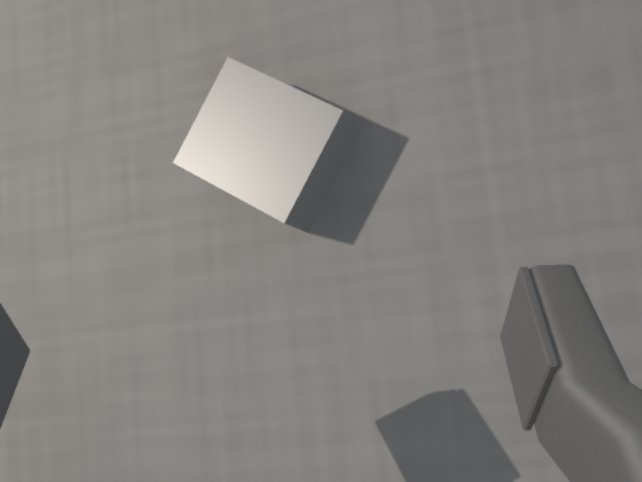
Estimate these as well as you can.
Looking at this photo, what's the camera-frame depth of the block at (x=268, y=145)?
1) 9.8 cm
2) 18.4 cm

2) 18.4 cm

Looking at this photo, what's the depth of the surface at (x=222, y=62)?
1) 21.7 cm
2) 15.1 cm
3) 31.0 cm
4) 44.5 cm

1) 21.7 cm

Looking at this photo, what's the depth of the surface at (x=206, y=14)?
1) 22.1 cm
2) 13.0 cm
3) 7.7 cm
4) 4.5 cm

1) 22.1 cm

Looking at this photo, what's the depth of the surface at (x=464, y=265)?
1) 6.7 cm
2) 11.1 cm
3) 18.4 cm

3) 18.4 cm

